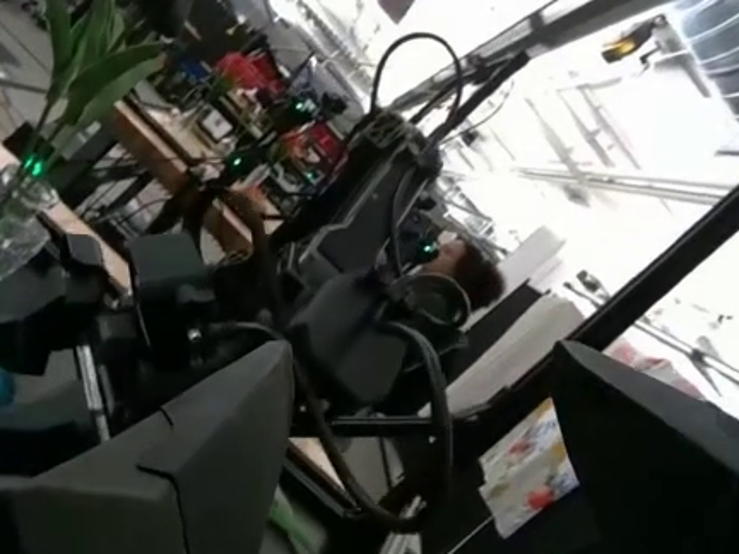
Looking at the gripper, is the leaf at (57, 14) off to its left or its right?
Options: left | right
left
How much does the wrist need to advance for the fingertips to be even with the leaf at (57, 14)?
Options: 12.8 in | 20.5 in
12.8 in
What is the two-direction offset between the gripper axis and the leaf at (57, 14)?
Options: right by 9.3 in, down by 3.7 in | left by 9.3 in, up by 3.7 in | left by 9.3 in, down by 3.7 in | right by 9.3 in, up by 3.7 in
left by 9.3 in, up by 3.7 in
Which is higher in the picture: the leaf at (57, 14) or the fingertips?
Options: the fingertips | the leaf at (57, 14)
the leaf at (57, 14)
